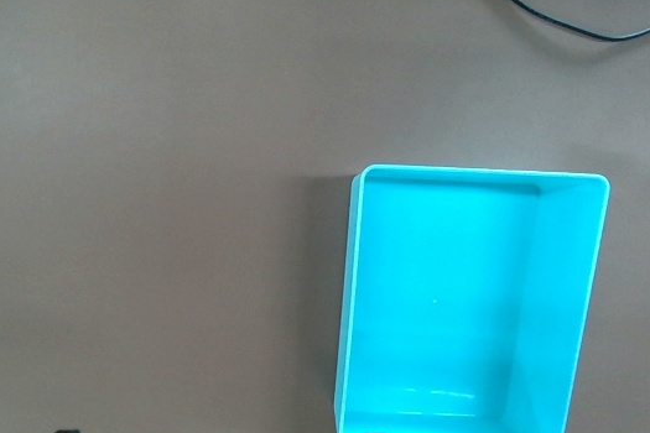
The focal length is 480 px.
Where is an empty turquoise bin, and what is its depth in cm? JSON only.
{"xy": [472, 317], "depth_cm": 59.2}
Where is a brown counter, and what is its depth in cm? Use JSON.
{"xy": [108, 217], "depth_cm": 57.7}
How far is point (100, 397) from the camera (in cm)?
62.2
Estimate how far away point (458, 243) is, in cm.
57.4
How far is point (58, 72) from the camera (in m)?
0.546
